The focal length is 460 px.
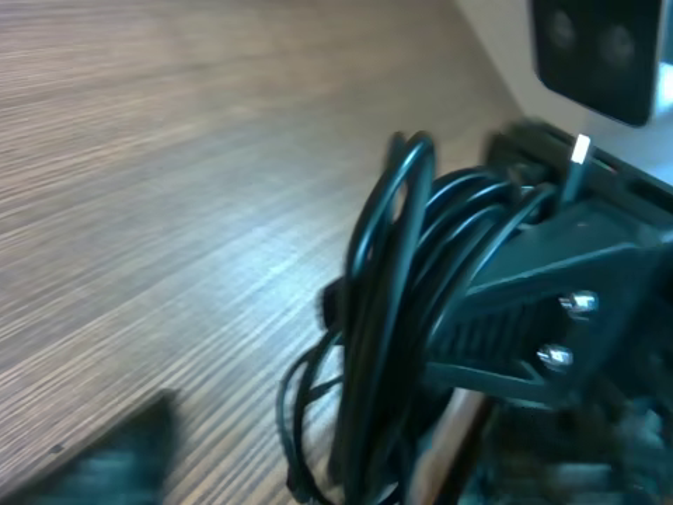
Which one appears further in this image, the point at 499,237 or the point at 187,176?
the point at 187,176

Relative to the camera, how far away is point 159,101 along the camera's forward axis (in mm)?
333

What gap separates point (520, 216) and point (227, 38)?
0.360 m

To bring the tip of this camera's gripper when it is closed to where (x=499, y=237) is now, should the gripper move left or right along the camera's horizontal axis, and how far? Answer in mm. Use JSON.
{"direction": "right", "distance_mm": 41}

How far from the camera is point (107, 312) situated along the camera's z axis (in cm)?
26.5

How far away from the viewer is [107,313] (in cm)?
26.5

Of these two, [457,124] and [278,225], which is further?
[457,124]

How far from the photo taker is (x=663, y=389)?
126 mm

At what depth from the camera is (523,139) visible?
0.148 meters

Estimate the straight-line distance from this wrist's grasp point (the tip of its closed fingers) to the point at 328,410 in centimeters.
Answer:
25.5

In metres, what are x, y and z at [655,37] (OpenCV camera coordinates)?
(0.070, -0.047, 0.097)

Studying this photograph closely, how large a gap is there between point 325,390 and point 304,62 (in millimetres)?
315

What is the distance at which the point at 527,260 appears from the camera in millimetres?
113

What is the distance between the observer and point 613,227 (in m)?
0.113

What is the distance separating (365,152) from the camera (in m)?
0.466

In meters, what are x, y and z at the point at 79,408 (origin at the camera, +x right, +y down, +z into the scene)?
(-0.136, 0.083, 0.241)

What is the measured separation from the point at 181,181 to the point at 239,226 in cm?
5.1

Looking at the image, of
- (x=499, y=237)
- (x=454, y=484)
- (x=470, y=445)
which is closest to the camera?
(x=499, y=237)

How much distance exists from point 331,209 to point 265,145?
0.261ft

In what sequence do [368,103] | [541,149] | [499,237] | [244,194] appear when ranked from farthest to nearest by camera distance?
[368,103] > [244,194] > [541,149] > [499,237]

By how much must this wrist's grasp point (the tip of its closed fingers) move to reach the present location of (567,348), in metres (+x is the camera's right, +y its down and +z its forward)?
(0.066, -0.006, 0.034)

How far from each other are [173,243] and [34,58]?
0.471ft

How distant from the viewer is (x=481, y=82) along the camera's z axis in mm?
711

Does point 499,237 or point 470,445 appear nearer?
point 499,237

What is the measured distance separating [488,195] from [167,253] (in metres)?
0.233

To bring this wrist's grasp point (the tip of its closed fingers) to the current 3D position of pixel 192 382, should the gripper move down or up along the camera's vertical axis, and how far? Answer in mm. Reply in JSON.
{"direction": "down", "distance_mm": 46}

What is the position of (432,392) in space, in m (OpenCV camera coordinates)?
(0.027, 0.039, 0.126)
